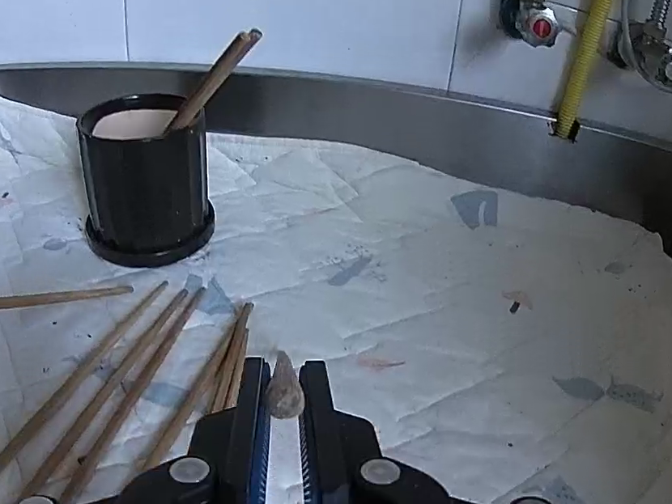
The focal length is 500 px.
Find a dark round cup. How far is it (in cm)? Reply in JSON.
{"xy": [144, 176], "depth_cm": 34.7}
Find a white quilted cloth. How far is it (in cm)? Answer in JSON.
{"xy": [517, 345], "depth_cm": 32.2}
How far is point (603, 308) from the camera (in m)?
0.339
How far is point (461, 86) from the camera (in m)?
0.436
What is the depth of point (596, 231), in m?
0.410
